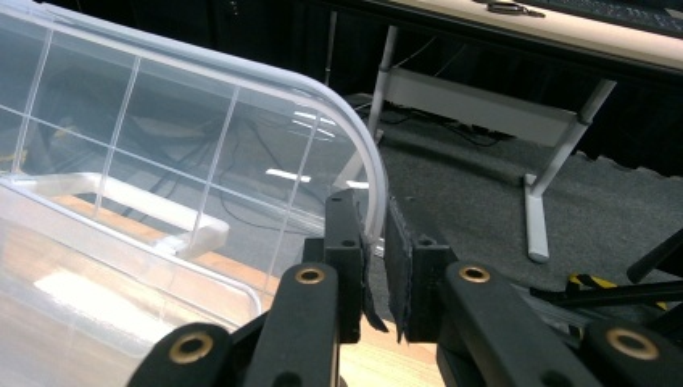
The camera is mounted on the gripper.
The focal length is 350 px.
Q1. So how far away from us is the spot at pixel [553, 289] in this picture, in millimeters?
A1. Roughly 1198 mm

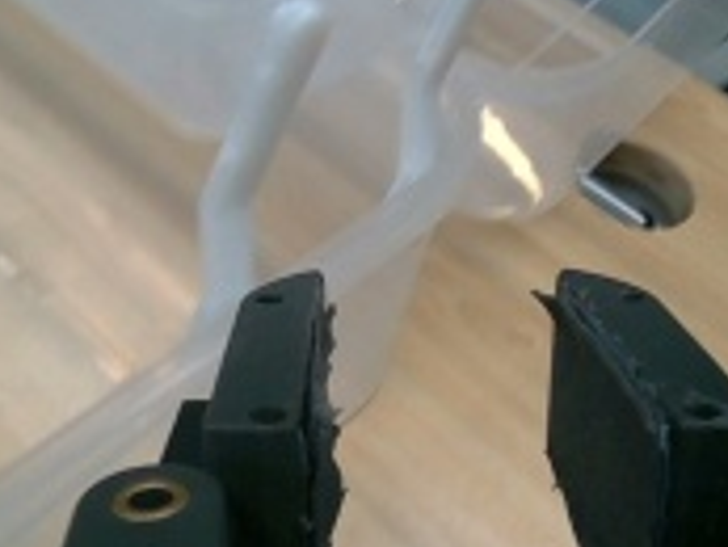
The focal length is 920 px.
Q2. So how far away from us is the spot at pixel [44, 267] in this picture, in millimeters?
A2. Roughly 293 mm

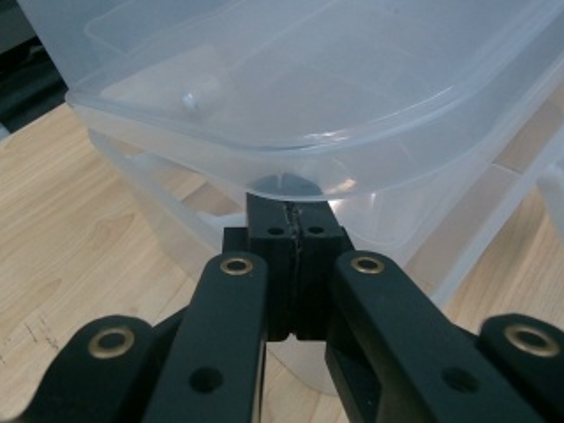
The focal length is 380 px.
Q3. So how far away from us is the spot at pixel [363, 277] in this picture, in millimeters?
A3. Roughly 73 mm

